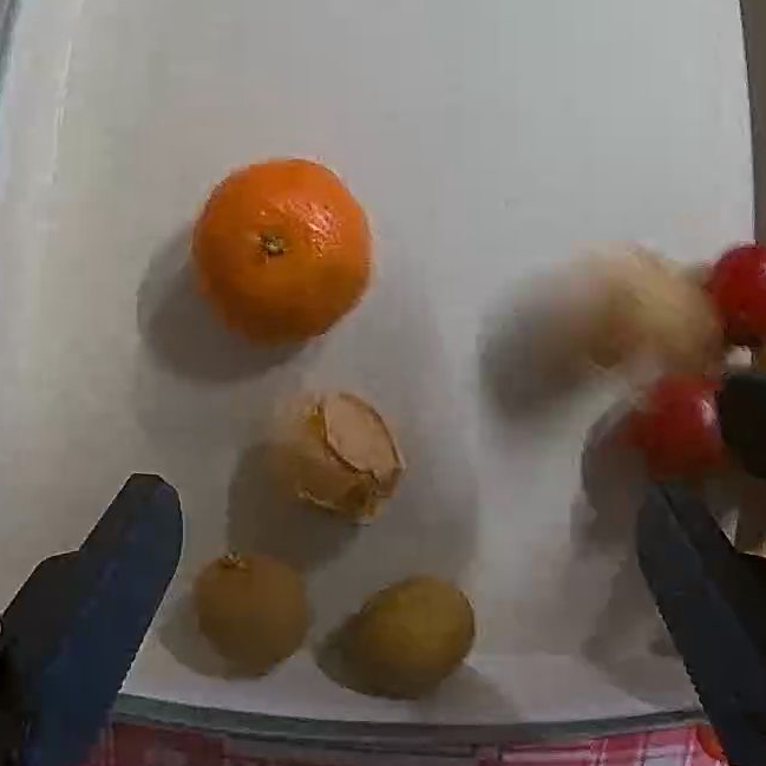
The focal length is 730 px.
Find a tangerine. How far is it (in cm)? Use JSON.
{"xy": [279, 243], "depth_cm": 13.6}
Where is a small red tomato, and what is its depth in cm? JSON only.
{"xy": [672, 424], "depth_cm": 15.3}
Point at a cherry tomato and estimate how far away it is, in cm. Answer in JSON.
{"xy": [751, 286], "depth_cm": 15.4}
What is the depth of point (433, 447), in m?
0.17
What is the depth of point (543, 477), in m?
0.17
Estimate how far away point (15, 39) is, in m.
0.14
